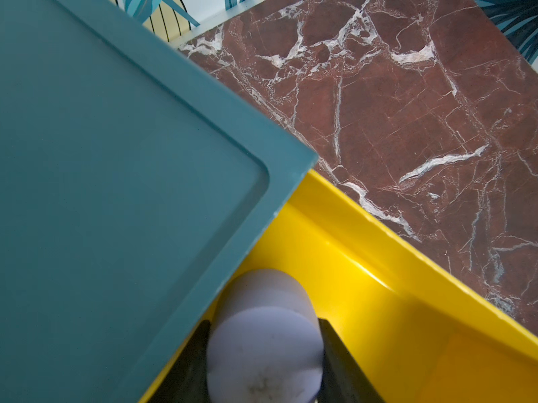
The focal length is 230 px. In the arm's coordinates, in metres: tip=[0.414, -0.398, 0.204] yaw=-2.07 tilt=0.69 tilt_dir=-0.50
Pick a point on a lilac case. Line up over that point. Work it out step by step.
Lilac case: pixel (263, 363)
Spot straight below the gripper: (263, 327)
Offset right in the picture ~ 0.000 m
Offset up in the picture ~ -0.004 m
Picture right, in the arm's axes = (cos(yaw), sin(yaw)) = (cos(-2.07), sin(-2.07)) = (-0.479, -0.878)
Picture up, in the arm's axes = (-sin(yaw), cos(yaw)) = (0.878, -0.479)
Move = offset right * picture right + offset up * picture up = 0.000 * (-0.479, -0.878) + (-0.004) * (0.878, -0.479) = (-0.004, 0.002) m
New position = tip + move = (0.414, -0.398) + (-0.004, 0.002) = (0.410, -0.396) m
Distance to move = sqrt((-0.004)**2 + 0.002**2) = 0.004 m
Already lined up (within 0.02 m)? 0.004 < 0.02, so yes
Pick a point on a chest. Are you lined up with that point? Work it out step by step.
Chest: pixel (80, 174)
Spot straight below the gripper: (263, 327)
Offset right in the picture ~ -0.060 m
Offset up in the picture ~ 0.053 m
Picture right, in the arm's axes = (cos(yaw), sin(yaw)) = (cos(-2.07), sin(-2.07)) = (-0.479, -0.878)
Picture up, in the arm's axes = (-sin(yaw), cos(yaw)) = (0.878, -0.479)
Move = offset right * picture right + offset up * picture up = -0.060 * (-0.479, -0.878) + 0.053 * (0.878, -0.479) = (0.075, 0.027) m
New position = tip + move = (0.414, -0.398) + (0.075, 0.027) = (0.489, -0.371) m
Distance to move = sqrt(0.075**2 + 0.027**2) = 0.080 m
Lined up (within 0.02 m)? 0.080 >= 0.02, so no
